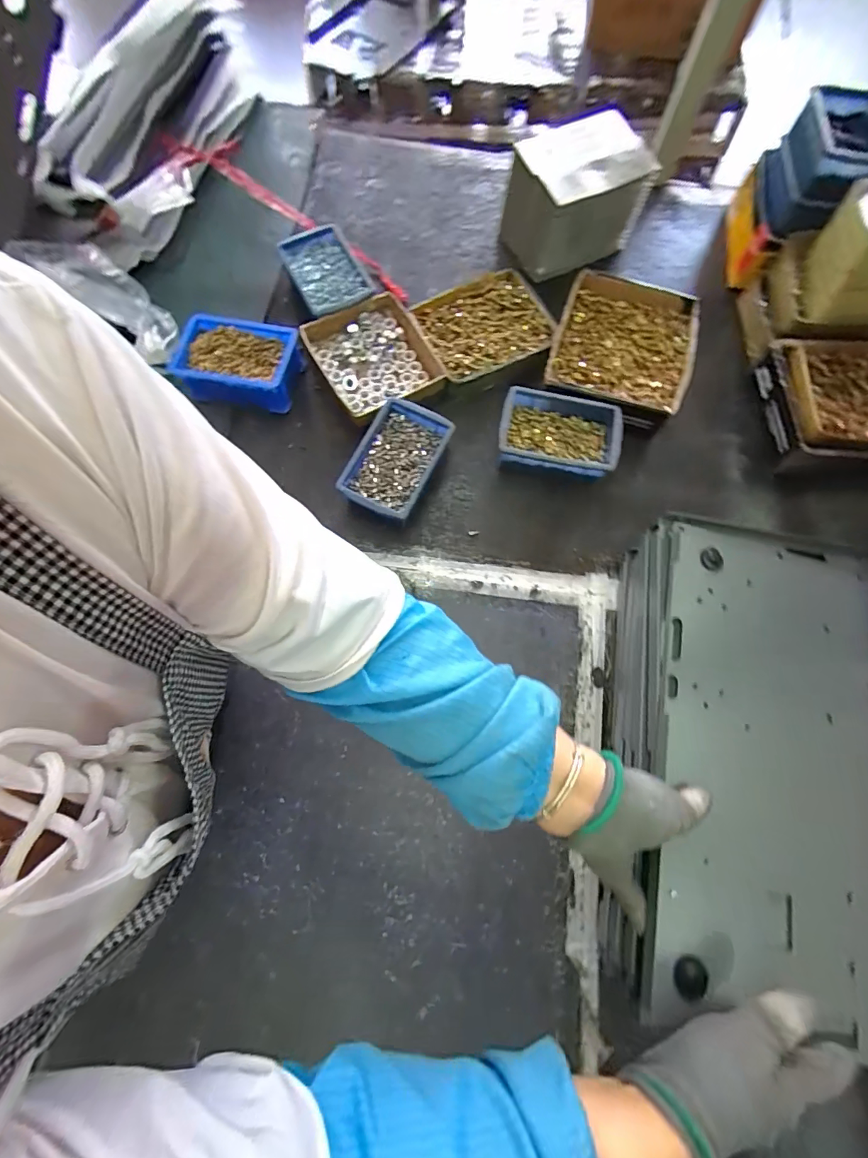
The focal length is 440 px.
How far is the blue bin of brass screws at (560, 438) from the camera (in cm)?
56.1
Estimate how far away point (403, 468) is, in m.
0.53
